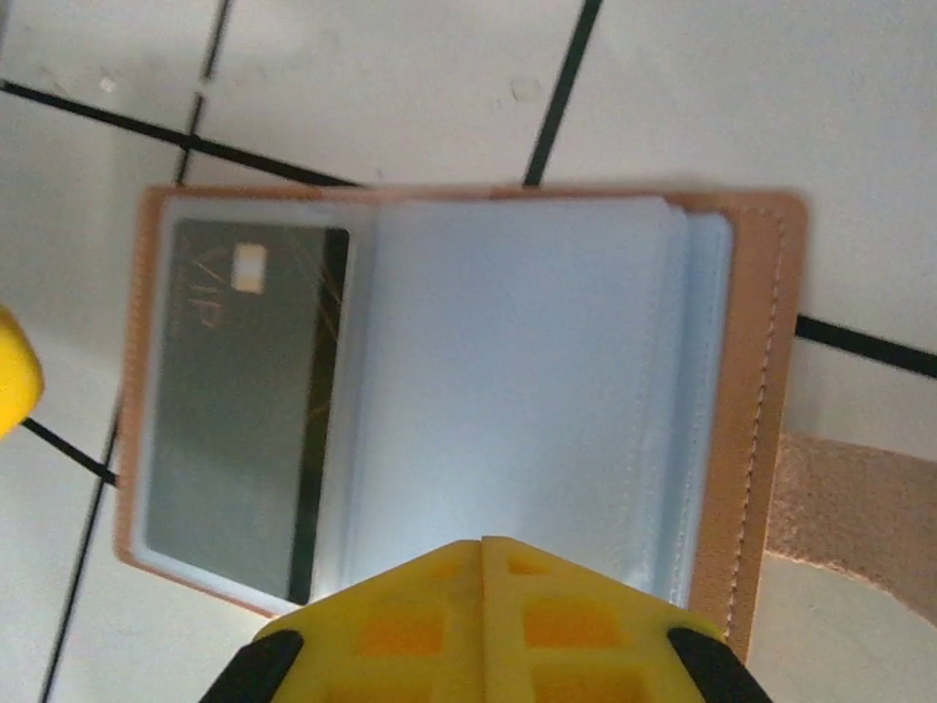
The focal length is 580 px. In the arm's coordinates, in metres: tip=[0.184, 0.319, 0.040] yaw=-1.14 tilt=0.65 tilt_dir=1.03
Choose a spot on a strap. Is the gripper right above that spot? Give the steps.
Strap: pixel (864, 506)
Going straight down, the gripper lands at: (520, 542)
Gap right in the image ≈ 0.058 m
Gap up in the image ≈ 0.009 m
Image right, in the arm's axes = (cos(yaw), sin(yaw)) = (cos(-1.14), sin(-1.14)) = (0.418, -0.909)
Image up, in the arm's axes = (-sin(yaw), cos(yaw)) = (0.909, 0.418)
Move = gap right × image right + gap up × image up = 0.058 × (0.418, -0.909) + 0.009 × (0.909, 0.418) = (0.032, -0.049) m
Goal = tip + move = (0.184, 0.319) + (0.032, -0.049) = (0.216, 0.270) m
Distance to move = √(0.032² + (-0.049)²) = 0.059 m
Lined up (within 0.02 m)? 0.059 ≥ 0.02, so no
